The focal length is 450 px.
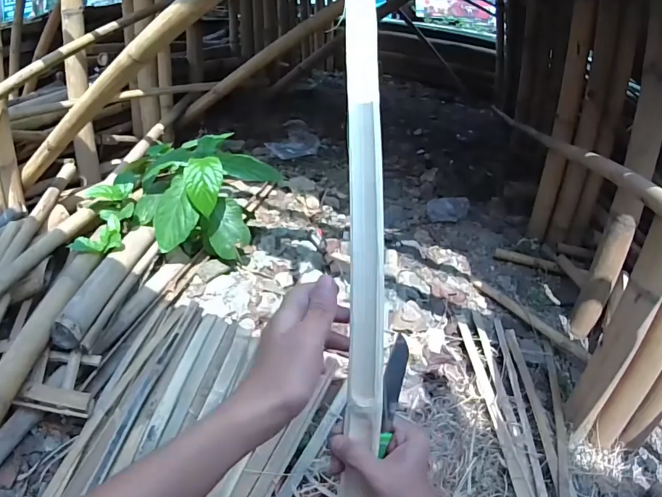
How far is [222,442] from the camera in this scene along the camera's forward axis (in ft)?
0.873

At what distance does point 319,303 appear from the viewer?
32.4 cm

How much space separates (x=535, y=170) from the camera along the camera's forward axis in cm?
183.2

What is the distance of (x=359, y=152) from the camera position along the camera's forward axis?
1.304 ft

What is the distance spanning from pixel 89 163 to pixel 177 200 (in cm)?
72.1

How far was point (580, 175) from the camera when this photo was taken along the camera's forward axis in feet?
4.832

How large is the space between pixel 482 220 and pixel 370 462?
155.2 cm

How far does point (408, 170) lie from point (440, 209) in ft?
1.705

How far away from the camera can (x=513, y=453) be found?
0.785 m

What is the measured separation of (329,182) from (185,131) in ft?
2.316

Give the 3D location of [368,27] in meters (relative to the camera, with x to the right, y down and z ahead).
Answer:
(0.041, -0.226, 0.415)

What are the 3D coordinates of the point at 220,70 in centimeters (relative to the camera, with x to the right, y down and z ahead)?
(-59.3, -101.6, 232.1)

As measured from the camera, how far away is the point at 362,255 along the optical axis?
381mm

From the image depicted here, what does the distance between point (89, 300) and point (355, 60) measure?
799 millimetres

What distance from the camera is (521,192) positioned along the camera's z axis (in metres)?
1.835

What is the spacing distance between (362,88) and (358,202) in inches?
4.42

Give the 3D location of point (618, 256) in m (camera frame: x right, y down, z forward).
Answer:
(0.835, -0.004, 1.104)

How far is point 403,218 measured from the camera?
167.4cm
